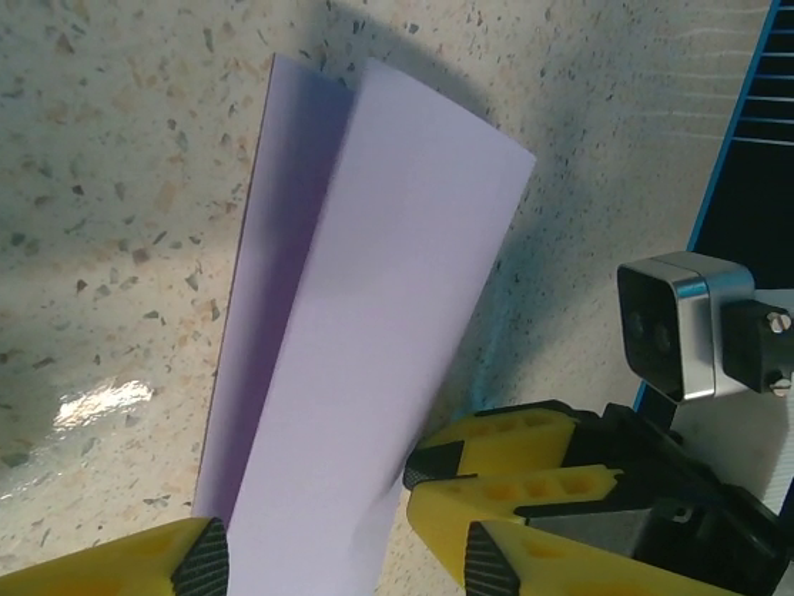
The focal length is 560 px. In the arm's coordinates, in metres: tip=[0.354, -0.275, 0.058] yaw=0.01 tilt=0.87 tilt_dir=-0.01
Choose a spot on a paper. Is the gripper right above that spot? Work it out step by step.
Paper: at (428, 181)
Where the gripper would land: (181, 435)
Gap right in the image ≈ 0.073 m
Gap up in the image ≈ 0.043 m
Image right, in the arm's axes = (cos(yaw), sin(yaw)) = (cos(0.01), sin(0.01)) = (1.000, 0.010)
Image up, in the arm's axes = (-sin(yaw), cos(yaw)) = (-0.010, 1.000)
Move = gap right · image right + gap up · image up = 0.073 · (1.000, 0.010) + 0.043 · (-0.010, 1.000) = (0.073, 0.044) m
Target = tip + move = (0.354, -0.275) + (0.073, 0.044) = (0.427, -0.231) m
Distance to move = √(0.073² + 0.044²) = 0.085 m
Lined up (within 0.02 m)? 0.085 ≥ 0.02, so no
